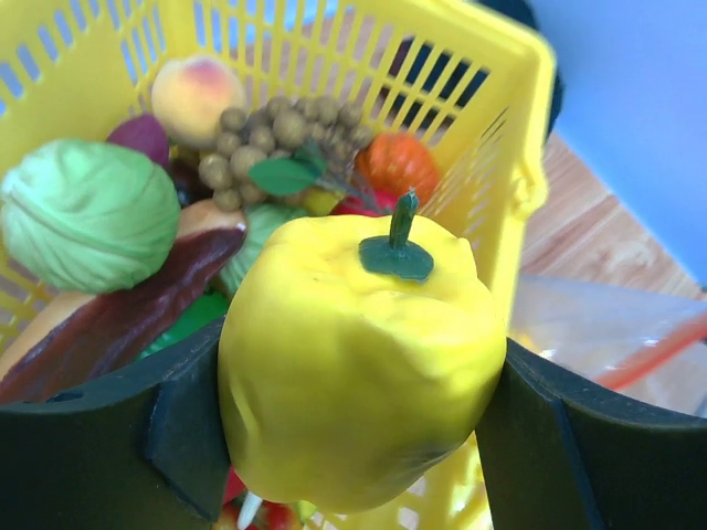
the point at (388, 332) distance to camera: 8.2 cm
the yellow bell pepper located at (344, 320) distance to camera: 8.5 cm
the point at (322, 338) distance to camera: 8.6 cm
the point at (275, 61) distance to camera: 37.5 cm
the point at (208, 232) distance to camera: 33.4 cm
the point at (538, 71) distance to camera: 29.8 cm
